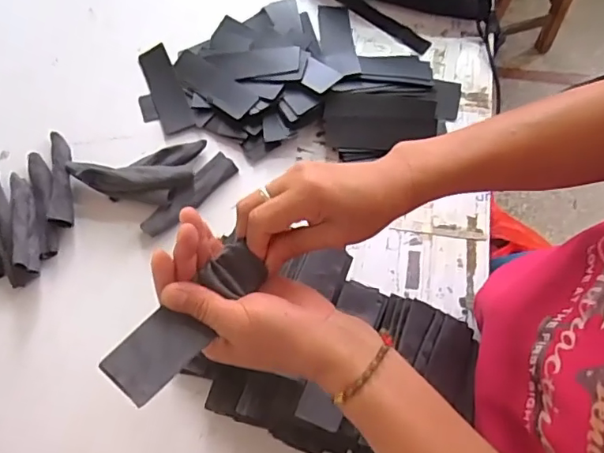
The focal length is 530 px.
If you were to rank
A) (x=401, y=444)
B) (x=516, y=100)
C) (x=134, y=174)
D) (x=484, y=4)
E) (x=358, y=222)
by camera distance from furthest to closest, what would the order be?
1. (x=516, y=100)
2. (x=484, y=4)
3. (x=134, y=174)
4. (x=358, y=222)
5. (x=401, y=444)

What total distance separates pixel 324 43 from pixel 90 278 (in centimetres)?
47.0

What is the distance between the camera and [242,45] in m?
0.798

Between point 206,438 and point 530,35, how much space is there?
1626 millimetres

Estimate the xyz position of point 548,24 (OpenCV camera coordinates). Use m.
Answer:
(0.733, -0.601, 1.608)

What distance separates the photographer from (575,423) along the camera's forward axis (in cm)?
30.4

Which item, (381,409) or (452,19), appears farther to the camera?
(452,19)

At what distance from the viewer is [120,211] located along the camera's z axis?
2.352 ft

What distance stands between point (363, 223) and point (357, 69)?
0.437m

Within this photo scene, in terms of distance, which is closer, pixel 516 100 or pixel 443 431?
pixel 443 431

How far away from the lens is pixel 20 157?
761 mm

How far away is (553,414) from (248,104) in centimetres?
56.3

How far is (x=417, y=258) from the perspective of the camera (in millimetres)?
696

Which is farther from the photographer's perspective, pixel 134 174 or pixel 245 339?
pixel 134 174

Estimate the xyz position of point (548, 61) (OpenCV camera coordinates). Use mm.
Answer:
(785, -525, 1722)

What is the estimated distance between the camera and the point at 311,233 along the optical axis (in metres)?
0.382

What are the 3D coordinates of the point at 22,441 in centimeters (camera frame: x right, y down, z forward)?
(-32.5, 25.0, 60.4)

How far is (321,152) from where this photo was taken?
29.90 inches

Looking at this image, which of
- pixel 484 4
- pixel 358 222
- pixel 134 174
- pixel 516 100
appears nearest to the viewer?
pixel 358 222

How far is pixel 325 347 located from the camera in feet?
1.189

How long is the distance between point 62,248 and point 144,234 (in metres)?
0.107

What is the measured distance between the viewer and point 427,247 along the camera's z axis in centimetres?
69.8

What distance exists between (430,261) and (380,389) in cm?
35.8
